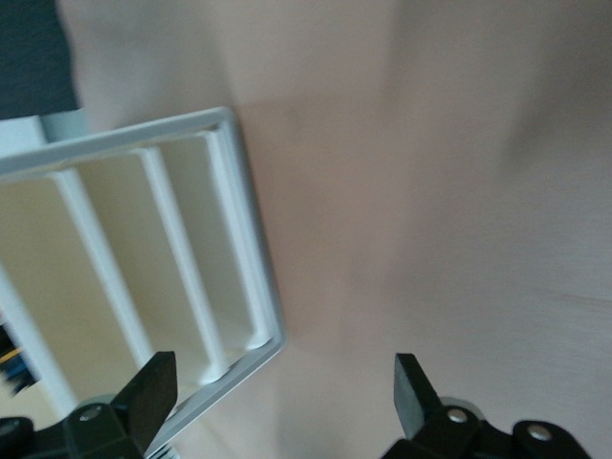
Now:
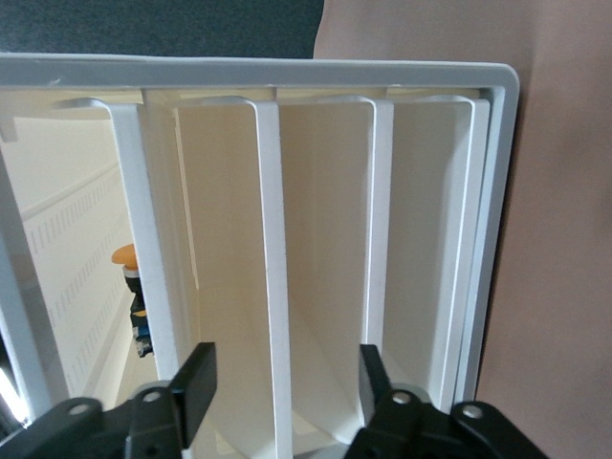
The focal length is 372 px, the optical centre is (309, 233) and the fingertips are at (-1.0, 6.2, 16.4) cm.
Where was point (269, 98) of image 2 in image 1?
[65, 165]
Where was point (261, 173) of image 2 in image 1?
[80, 216]
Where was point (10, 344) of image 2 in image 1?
out of view
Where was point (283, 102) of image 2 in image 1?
[78, 163]
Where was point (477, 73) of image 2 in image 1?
[205, 117]
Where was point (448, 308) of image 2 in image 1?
[245, 263]
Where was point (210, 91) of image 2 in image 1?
[18, 173]
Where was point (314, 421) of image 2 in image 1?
[182, 381]
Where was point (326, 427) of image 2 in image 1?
[193, 380]
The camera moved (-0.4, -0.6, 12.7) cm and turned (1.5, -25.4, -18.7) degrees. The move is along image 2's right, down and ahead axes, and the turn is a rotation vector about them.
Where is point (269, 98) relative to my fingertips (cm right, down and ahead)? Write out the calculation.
Same point in image 1: (65, 165)
Lens distortion: small
Corrected for the turn = (65, 165) rotated by (-1.5, 25.4, 18.7) degrees = (282, 145)
Parallax in y = 145 − 98 = 47 px
Pixels from centre = 145 − 233 = -88 px
Depth = (focal length × move down − pixels from centre × move ahead) / parallax = (372 × (-0.6) − (-88) × 12.7) / 47 = (-223.2 − (-1117.6)) / 47 = 894.4 / 47 = 19.0 cm
Right of the camera = (x − centre x) × depth / focal length = (269 − 309) × 19.0 / 372 = -2.0 cm
Down from the camera = (y − centre y) × depth / focal length = (98 − 233) × 19.0 / 372 = -6.9 cm
Offset = (right, down, depth) − fingertips = (-2.0, -6.9, 19.0) − (-1.0, 6.2, 16.4) = (-1.0, -13.1, 2.6) cm
Would closing now pinch that exact spot? no
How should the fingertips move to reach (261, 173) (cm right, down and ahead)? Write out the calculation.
Same point in image 1: (80, 216)
Lens distortion: small, but the shift is too small to rely on once the turn is undone
Depth ≈ 19.5 cm
Right of the camera = (x − centre x) × depth / focal length = (261 − 309) × 19.5 / 372 = -2.5 cm
Down from the camera = (y − centre y) × depth / focal length = (173 − 233) × 19.5 / 372 = -3.1 cm
Offset = (right, down, depth) − fingertips = (-2.5, -3.1, 19.5) − (-1.0, 6.2, 16.4) = (-1.5, -9.3, 3.1) cm
Would closing now pinch that exact spot? no
